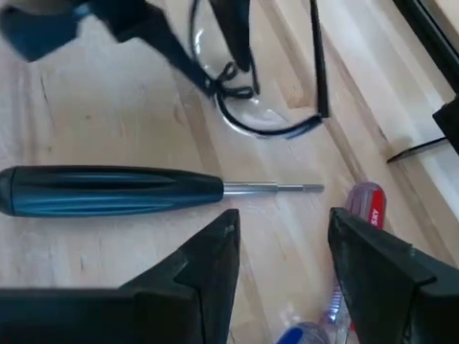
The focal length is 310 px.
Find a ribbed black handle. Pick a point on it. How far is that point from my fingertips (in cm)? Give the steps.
Where the fingertips would meet: at (284, 223), depth ≈ 10.9 cm
Ribbed black handle: at (76, 191), depth ≈ 15.6 cm
Ahead = object depth − fingertip depth = 15.6 − 10.9 = 4.7 cm
Right of the fingertips ≈ -10.1 cm
Down from the fingertips ≈ -0.8 cm
Total distance = √(ahead² + right² + down²) = √(4.7² + (-10.1)² + (-0.8)²) = 11.2 cm
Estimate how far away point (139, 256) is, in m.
0.180
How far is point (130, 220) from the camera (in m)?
0.186
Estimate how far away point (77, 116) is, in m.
0.203
